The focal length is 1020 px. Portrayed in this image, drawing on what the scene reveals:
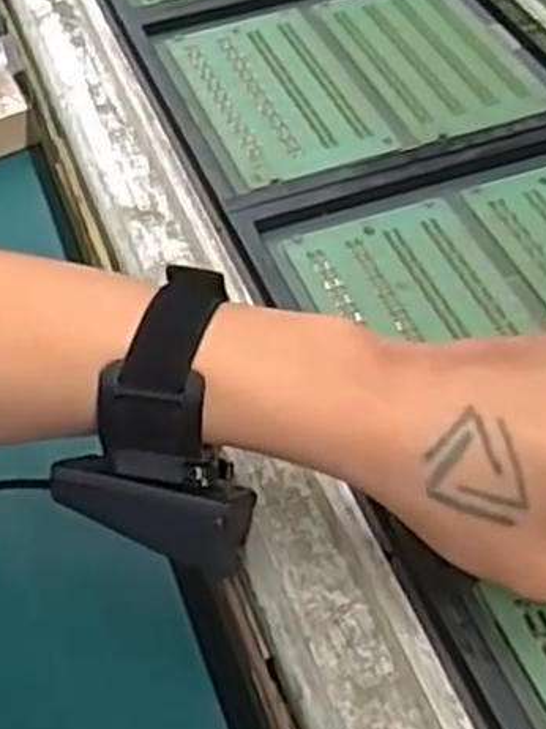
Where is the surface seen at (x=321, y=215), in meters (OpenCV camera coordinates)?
(0.023, -0.072, 0.495)

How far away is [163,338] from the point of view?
34.1cm

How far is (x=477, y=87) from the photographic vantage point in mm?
561

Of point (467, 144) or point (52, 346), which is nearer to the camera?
point (52, 346)

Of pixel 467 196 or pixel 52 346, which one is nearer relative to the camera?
pixel 52 346

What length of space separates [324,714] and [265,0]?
417mm

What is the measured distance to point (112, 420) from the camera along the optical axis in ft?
1.132

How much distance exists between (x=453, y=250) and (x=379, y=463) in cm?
18.0

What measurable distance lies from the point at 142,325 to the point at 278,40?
30.9cm

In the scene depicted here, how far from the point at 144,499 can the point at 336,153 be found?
0.769 feet

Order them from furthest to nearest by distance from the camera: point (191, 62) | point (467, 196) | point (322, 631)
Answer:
point (191, 62), point (467, 196), point (322, 631)

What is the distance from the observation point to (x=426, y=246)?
49.0 cm

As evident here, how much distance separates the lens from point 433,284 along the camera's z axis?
1.564 feet

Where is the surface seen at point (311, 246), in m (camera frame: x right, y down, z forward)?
(0.018, -0.056, 0.486)

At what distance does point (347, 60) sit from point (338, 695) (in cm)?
35.9

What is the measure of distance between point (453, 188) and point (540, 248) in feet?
0.170

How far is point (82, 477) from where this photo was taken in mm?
374

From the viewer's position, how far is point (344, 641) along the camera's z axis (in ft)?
1.193

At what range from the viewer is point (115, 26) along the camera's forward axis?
23.06 inches

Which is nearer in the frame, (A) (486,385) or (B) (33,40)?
(A) (486,385)

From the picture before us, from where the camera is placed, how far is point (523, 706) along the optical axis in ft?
1.189

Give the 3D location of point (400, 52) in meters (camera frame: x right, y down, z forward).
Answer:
(0.074, -0.179, 0.582)

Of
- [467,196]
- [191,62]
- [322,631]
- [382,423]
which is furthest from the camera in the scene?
[191,62]
